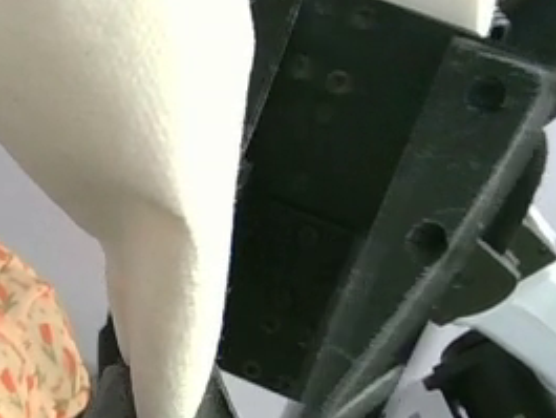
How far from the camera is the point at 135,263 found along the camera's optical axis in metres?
0.105

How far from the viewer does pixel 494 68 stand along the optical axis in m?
0.178

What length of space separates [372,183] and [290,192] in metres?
0.019

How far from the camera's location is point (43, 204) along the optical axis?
0.838 m

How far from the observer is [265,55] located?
0.184 metres

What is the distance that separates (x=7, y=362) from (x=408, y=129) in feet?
1.683

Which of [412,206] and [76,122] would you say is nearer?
[76,122]

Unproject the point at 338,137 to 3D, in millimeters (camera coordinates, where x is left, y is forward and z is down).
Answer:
(-13, 194, -16)

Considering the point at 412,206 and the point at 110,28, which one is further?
the point at 412,206

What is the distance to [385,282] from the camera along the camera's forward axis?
17.5cm

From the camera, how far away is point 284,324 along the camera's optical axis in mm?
211

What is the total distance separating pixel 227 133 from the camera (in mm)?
104

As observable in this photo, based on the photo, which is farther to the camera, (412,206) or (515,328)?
(515,328)

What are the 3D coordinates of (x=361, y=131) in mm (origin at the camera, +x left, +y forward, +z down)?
(-18, 193, -17)

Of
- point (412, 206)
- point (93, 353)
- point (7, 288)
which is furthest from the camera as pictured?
point (93, 353)

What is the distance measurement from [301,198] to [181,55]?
0.350 ft

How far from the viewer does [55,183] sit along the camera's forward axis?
105 millimetres

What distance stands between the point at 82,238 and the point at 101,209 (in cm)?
77.3

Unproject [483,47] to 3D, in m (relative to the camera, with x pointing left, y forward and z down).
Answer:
(-0.042, 0.181, -0.033)

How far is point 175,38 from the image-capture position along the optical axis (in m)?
0.094

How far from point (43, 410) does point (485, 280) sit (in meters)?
0.458

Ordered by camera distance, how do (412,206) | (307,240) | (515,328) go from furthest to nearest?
(515,328)
(307,240)
(412,206)

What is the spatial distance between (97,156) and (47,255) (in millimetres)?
793
